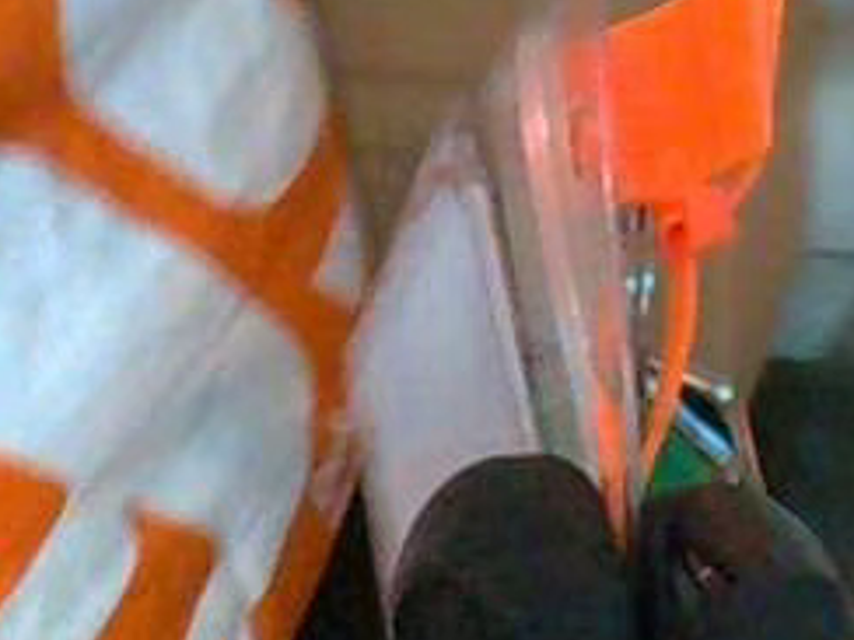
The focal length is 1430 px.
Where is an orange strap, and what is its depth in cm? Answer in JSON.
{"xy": [684, 131], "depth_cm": 11.7}
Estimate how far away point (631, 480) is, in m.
0.10
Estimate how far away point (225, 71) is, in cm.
38.2
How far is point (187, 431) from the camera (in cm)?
38.1
